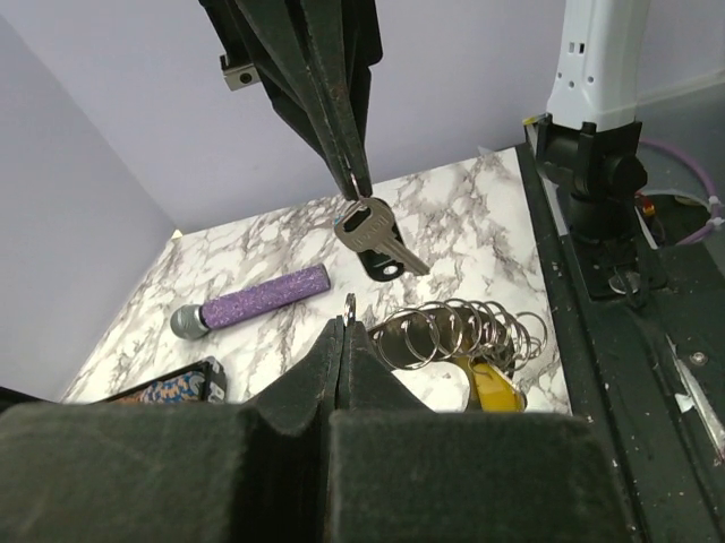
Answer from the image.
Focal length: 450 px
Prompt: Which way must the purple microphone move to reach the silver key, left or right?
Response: Right.

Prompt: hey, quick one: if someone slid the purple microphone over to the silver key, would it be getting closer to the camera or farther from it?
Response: Closer.

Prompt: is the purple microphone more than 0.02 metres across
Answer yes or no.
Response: Yes.

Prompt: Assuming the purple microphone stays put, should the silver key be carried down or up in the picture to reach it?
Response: Down.

